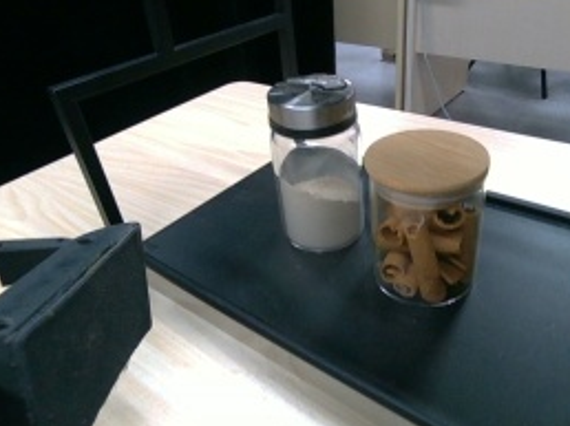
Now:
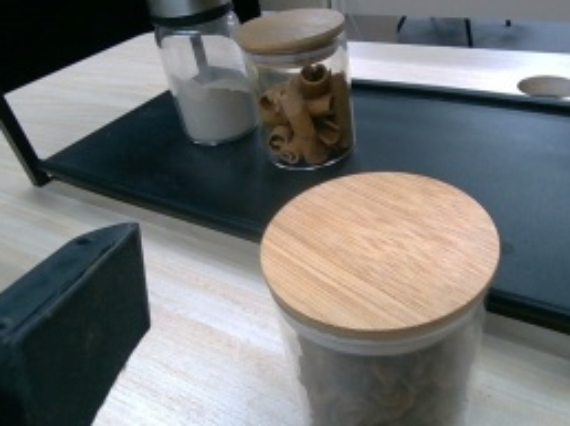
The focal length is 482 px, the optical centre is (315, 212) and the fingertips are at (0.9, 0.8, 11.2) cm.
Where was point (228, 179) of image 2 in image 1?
[333, 304]
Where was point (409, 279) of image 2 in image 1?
out of view
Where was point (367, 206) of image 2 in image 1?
out of view
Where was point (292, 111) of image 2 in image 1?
[418, 249]
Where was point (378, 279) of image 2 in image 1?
out of view
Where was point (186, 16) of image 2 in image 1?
[310, 130]
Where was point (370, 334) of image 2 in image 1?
out of view
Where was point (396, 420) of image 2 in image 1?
out of view
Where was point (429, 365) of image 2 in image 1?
out of view
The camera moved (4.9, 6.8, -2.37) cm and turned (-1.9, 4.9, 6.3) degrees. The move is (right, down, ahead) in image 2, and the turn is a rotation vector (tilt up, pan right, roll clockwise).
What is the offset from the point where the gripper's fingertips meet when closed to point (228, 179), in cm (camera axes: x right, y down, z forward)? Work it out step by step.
Same point in image 1: (333, 304)
Lens distortion: small
Without the rotation = (333, 304) rotated by (1.9, -4.9, -6.3) degrees = (301, 287)
Parallax in y = 287 - 179 = 108 px
Pixels from centre = 287 - 212 = 75 px
Depth = (focal length * move down - pixels from centre * move ahead) / parallax = (482 * 6.8 - 75 * (-2.37)) / 108 = (3277.6 - (-177.75)) / 108 = 3455.35 / 108 = 32.0 cm
Right of the camera = (x - centre x) * depth / focal length = (228 - 315) * 32.0 / 482 = -5.8 cm
Down from the camera = (y - centre y) * depth / focal length = (179 - 212) * 32.0 / 482 = -2.2 cm
From the fingertips = (right, down, depth) - fingertips = (-5.8, -2.2, 32.0) - (0.9, 0.8, 11.2) = (-6.7, -3.0, 20.8) cm
Is that point where the fingertips would close? no
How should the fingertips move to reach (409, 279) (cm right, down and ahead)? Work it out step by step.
Same point in image 1: out of view, so can't triangulate
Estimated depth ~ 12.6 cm
Right of the camera = (x - centre x) * depth / focal length = (409 - 315) * 12.6 / 482 = 2.5 cm
Down from the camera = (y - centre y) * depth / focal length = (279 - 212) * 12.6 / 482 = 1.8 cm
From the fingertips = (right, down, depth) - fingertips = (2.5, 1.8, 12.6) - (0.9, 0.8, 11.2) = (1.6, 1.0, 1.4) cm
Is that point where the fingertips would close? maybe
